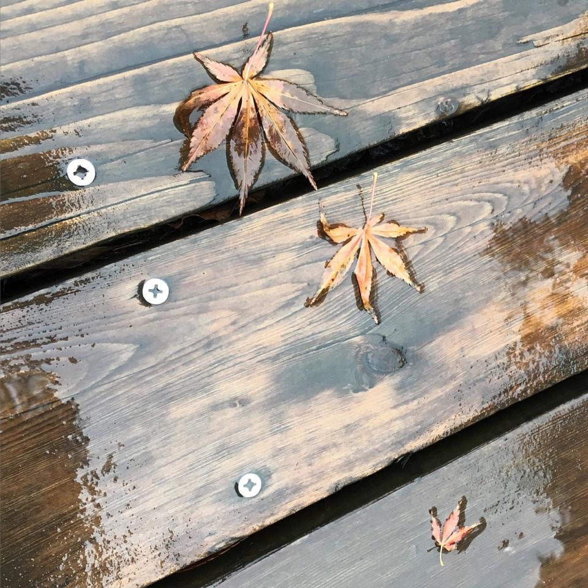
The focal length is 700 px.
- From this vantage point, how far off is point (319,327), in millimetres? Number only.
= 245
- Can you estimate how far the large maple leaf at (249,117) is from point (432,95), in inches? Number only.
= 2.6
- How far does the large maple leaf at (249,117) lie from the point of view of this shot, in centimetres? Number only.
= 22.6
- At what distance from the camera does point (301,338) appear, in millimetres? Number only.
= 244
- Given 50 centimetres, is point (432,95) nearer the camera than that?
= yes
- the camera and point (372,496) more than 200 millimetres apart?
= yes
